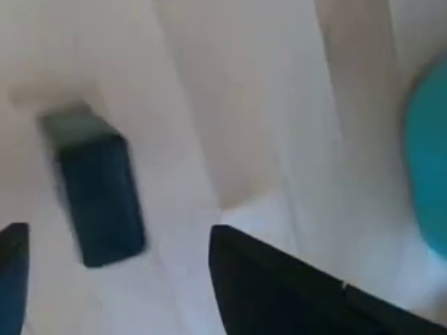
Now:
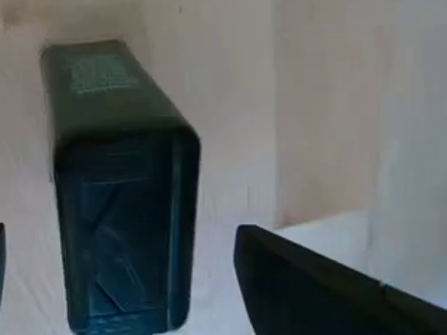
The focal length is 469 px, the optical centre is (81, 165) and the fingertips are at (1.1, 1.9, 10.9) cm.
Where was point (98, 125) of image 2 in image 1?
[75, 142]
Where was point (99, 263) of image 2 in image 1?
[87, 223]
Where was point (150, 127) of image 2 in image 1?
[100, 138]
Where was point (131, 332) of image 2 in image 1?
[116, 258]
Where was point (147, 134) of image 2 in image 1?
[99, 143]
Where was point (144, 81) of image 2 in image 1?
[98, 119]
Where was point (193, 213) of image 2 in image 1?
[134, 182]
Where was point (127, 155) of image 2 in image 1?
[91, 154]
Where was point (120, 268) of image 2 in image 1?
[100, 224]
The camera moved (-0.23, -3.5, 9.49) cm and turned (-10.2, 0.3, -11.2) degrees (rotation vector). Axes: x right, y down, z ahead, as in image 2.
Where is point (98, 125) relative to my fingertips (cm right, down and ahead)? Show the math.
Same point in image 1: (75, 142)
Lens distortion: small
Corrected for the turn = (75, 142) rotated by (10.2, -0.3, 11.2) degrees = (85, 56)
Shift in y = 56 − 125 = -69 px
Pixels from centre = 56 − 165 = -109 px
Depth = (focal length × move down − pixels from centre × move ahead) ÷ shift = (469 × (-3.5) − (-109) × 9.49) ÷ (-69) = (-1641.5 − (-1034.41)) ÷ (-69) = -607.09 ÷ (-69) = 8.8 cm
Right of the camera = (x − centre x) × depth ÷ focal length = (98 − 81) × 8.8 ÷ 469 = 0.3 cm
Down from the camera = (y − centre y) × depth ÷ focal length = (125 − 165) × 8.8 ÷ 469 = -0.8 cm
From the fingertips = (right, down, depth) − fingertips = (0.3, -0.8, 8.8) − (1.1, 1.9, 10.9) = (-0.8, -2.7, -2.1) cm
Would closing now pinch that exact spot? no
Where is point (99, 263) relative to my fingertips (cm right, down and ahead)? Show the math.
Same point in image 1: (87, 223)
Lens distortion: small
Corrected for the turn = (87, 223) rotated by (10.2, -0.3, 11.2) degrees = (81, 140)
Shift in y = 140 − 263 = -123 px
Pixels from centre = 140 − 165 = -25 px
Depth = (focal length × move down − pixels from centre × move ahead) ÷ shift = (469 × (-3.5) − (-25) × 9.49) ÷ (-123) = (-1641.5 − (-237.25)) ÷ (-123) = -1404.25 ÷ (-123) = 11.4 cm
Right of the camera = (x − centre x) × depth ÷ focal length = (99 − 81) × 11.4 ÷ 469 = 0.4 cm
Down from the camera = (y − centre y) × depth ÷ focal length = (263 − 165) × 11.4 ÷ 469 = 2.4 cm
From the fingertips = (right, down, depth) − fingertips = (0.4, 2.4, 11.4) − (1.1, 1.9, 10.9) = (-0.7, 0.5, 0.5) cm
Would closing now pinch that exact spot? yes
